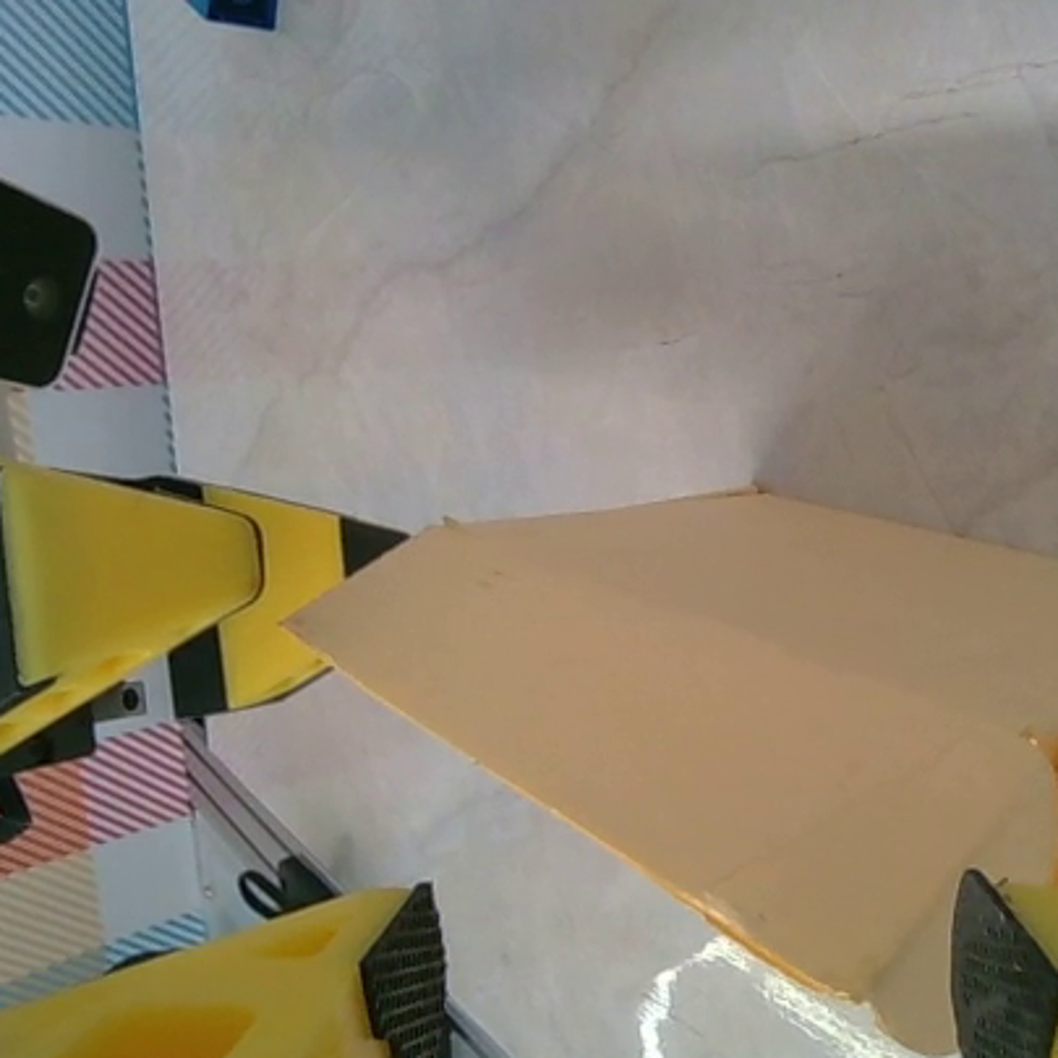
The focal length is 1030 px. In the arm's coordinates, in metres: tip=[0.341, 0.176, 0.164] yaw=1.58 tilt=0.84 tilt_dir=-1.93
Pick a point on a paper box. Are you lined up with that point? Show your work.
Paper box: pixel (811, 711)
Spot straight below the gripper: (1008, 771)
Error right in the picture: about -0.028 m
Error up in the picture: about 0.002 m
Picture right, in the arm's axes = (cos(yaw), sin(yaw)) = (cos(1.58), sin(1.58)) = (-0.009, 1.000)
Picture up, in the arm's axes = (-sin(yaw), cos(yaw)) = (-1.000, -0.009)
Move = error right * picture right + error up * picture up = -0.028 * (-0.009, 1.000) + 0.002 * (-1.000, -0.009) = (-0.002, -0.028) m
Target = tip + move = (0.341, 0.176) + (-0.002, -0.028) = (0.339, 0.148) m
Length of the move = sqrt((-0.002)^2 + (-0.028)^2) = 0.028 m
Lined up (within 0.02 m)? 0.028 >= 0.02, so no
